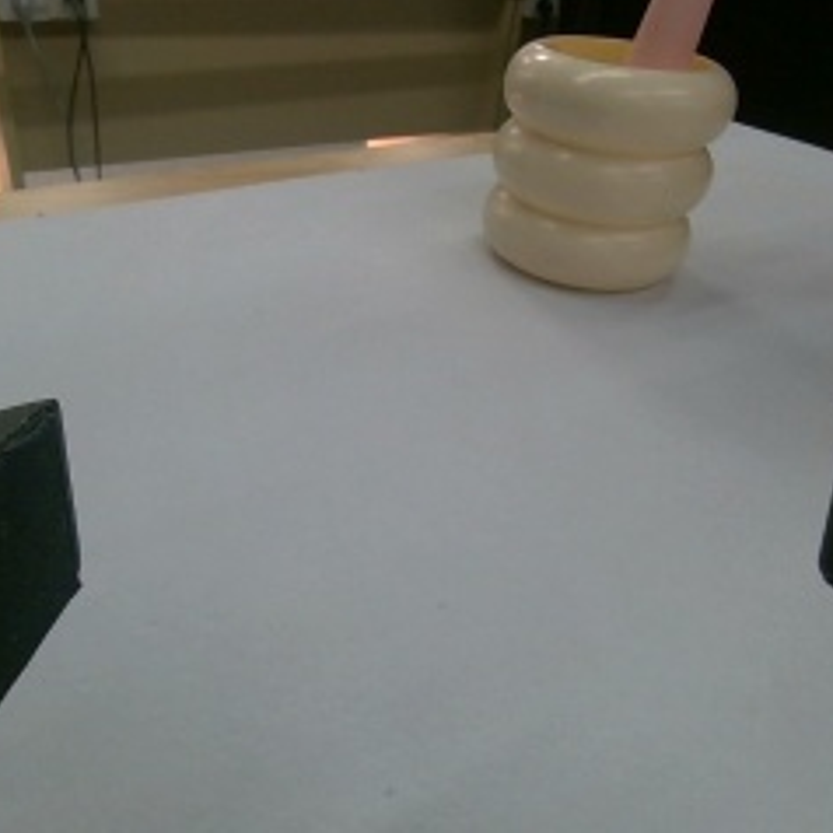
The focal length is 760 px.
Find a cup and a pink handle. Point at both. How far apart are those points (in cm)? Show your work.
Cup: pixel (600, 155), depth: about 32.8 cm
Pink handle: pixel (673, 50), depth: about 33.6 cm
Gap across the image: about 6.2 cm
Depth gap = 33.6 - 32.8 = 0.8 cm
Total distance = sqrt(gap across the image^2 + depth gap^2) = sqrt(6.2^2 + 0.8^2) = 6.3 cm
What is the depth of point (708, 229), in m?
0.449
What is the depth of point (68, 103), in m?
1.423
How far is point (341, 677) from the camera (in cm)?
18.2
